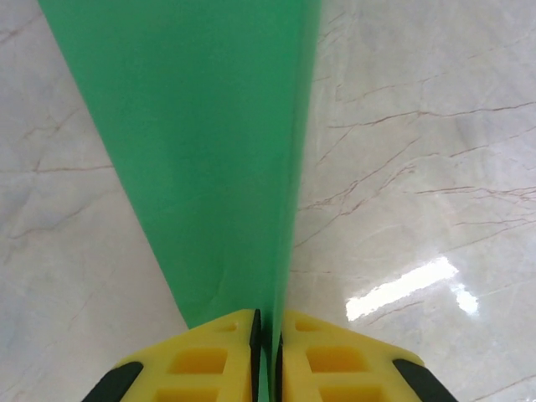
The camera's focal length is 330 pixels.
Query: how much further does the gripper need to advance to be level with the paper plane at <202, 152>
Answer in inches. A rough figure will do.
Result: 1 inch
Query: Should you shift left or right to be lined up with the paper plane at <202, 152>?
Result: left
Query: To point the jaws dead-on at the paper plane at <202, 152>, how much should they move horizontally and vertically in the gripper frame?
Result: 1.8 cm to the left, 4.3 cm up
